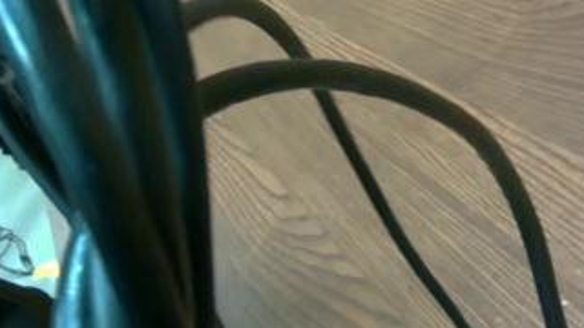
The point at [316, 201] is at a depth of 0.53 m.
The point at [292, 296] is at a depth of 0.47 m.
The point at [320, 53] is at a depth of 0.68 m.
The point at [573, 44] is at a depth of 0.50 m.
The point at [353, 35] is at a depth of 0.67 m.
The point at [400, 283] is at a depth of 0.43 m.
